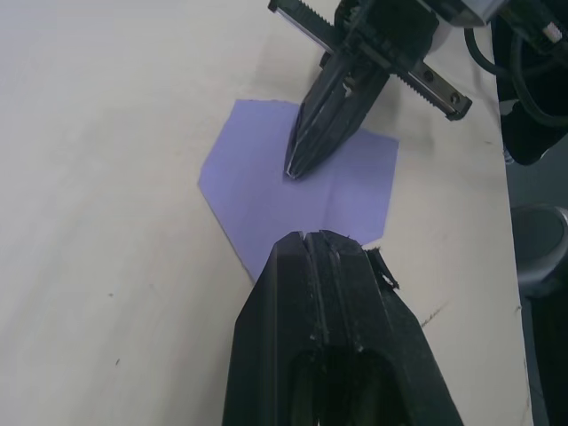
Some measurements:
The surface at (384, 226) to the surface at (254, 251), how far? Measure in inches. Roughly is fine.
around 3 inches
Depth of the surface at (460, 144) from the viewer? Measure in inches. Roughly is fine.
around 9 inches
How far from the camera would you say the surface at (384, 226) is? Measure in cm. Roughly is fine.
around 18 centimetres
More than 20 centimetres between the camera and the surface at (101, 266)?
nope
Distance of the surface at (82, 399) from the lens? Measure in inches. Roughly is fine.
around 5 inches
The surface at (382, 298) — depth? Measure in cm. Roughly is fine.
around 7 centimetres
